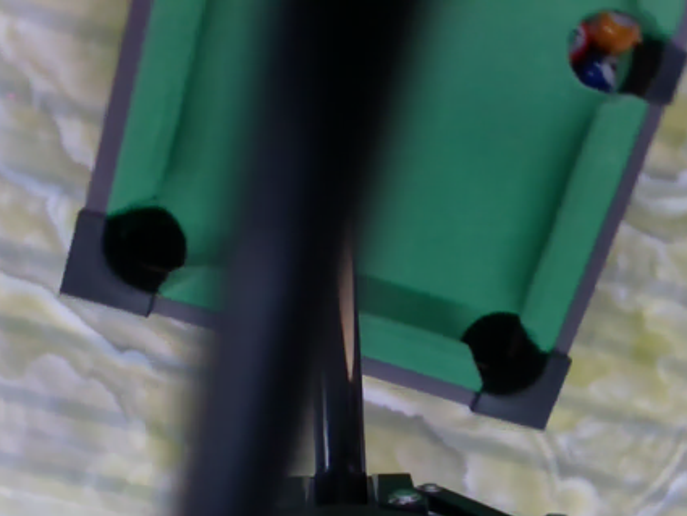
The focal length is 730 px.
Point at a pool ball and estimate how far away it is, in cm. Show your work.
Pixel: (615, 29)
Edges: (590, 33), (640, 33)
Apparent size = 640 - 590 = 50 px
Physical size ≈ 2.3 cm
Distance = focal length · physical size / apparent size = 730 · 2.3 / 50 = 33.6 cm
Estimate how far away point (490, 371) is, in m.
0.364
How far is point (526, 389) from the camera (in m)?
0.352
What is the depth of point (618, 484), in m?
0.467
